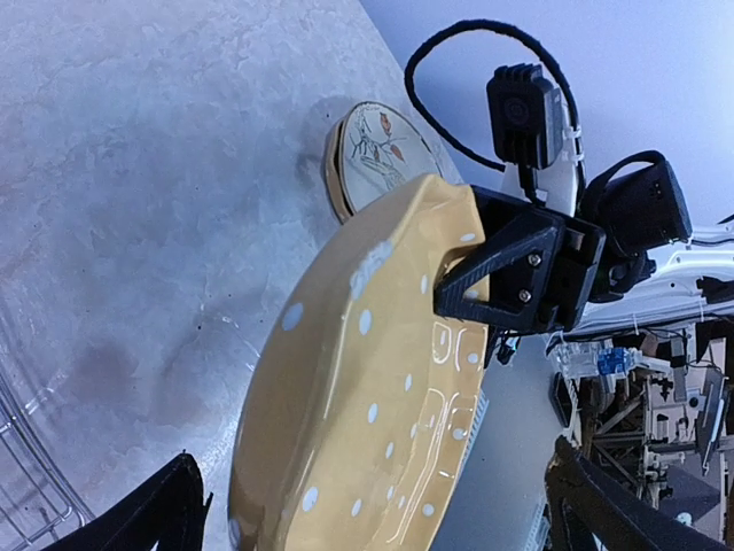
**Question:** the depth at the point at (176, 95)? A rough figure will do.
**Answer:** The depth is 30cm.

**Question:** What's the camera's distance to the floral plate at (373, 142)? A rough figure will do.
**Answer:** 47cm.

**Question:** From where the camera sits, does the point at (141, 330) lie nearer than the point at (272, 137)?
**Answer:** yes

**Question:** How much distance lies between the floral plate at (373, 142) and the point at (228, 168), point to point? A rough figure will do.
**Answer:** I'd say 20cm.

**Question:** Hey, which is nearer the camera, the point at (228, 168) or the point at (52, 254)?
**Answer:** The point at (52, 254), it seems.

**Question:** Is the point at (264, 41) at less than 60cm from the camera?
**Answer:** yes

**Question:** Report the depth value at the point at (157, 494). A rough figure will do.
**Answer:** 7cm or so.

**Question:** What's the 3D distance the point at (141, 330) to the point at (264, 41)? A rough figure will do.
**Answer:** Best guess: 33cm.

